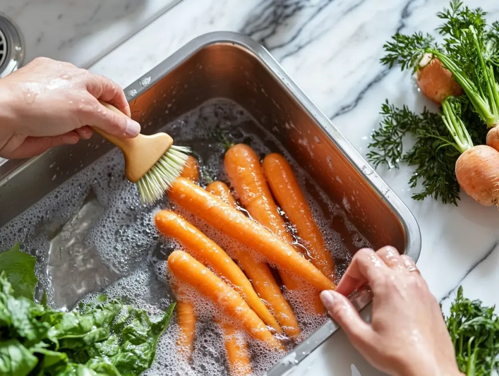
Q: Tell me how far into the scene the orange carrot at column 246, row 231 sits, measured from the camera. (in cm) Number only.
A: 76.1
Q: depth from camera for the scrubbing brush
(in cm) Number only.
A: 71.1
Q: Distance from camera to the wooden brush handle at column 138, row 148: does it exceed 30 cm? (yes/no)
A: yes
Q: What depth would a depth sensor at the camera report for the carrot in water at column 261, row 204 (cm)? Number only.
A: 79.2
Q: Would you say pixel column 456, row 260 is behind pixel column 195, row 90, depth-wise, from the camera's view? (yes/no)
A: no
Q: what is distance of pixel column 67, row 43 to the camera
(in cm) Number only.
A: 79.1
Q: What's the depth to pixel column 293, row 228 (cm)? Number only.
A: 79.7
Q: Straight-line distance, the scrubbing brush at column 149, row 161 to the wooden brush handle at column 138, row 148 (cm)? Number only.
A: 1.7
